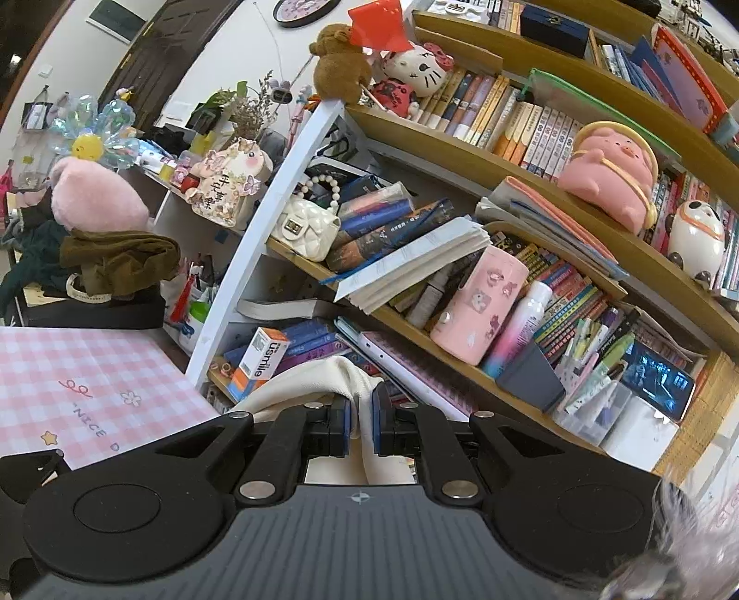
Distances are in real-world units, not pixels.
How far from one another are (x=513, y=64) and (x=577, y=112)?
161 millimetres

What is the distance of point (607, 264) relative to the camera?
1.292 ft

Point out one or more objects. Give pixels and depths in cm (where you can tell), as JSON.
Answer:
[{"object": "crowded bookshelf", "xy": [462, 286], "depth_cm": 47.3}, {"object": "cream sweatshirt", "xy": [324, 374]}]

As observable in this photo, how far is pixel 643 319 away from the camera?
1.242 ft

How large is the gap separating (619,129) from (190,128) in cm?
131.9

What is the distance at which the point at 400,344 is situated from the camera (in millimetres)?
522

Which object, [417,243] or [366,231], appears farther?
[366,231]

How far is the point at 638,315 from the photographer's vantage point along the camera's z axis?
1.232 ft

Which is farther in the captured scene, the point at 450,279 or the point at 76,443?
the point at 450,279

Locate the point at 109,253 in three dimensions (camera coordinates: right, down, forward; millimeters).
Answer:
(-497, -106, 552)

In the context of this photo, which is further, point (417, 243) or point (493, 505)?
point (417, 243)

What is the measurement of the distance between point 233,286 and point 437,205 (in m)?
0.39

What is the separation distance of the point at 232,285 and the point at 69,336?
0.35 metres

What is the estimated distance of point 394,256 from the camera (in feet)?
1.60

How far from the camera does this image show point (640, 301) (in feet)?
1.49

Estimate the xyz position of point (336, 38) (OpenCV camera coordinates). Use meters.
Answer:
(-0.037, -0.468, 0.466)

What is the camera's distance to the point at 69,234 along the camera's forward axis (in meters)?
0.55

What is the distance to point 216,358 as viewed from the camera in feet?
2.19
